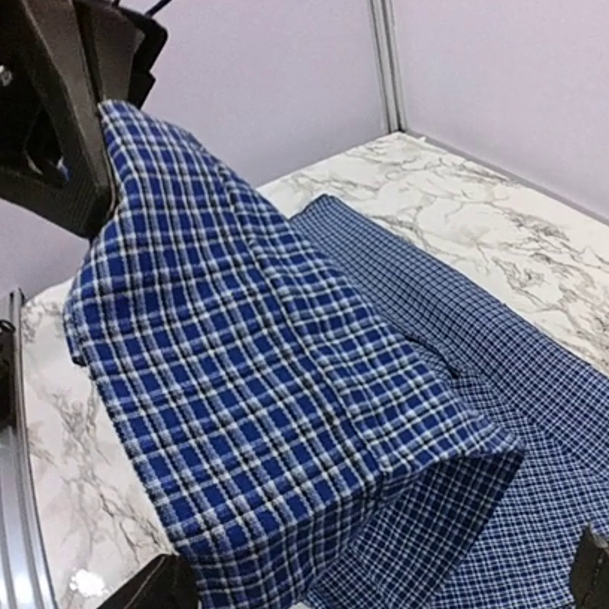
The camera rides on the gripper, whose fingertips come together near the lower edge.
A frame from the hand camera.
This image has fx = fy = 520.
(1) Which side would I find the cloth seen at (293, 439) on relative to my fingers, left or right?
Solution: left
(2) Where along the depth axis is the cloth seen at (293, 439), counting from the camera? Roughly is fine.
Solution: 11 cm
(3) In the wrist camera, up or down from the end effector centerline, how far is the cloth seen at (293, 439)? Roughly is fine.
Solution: 2 cm up
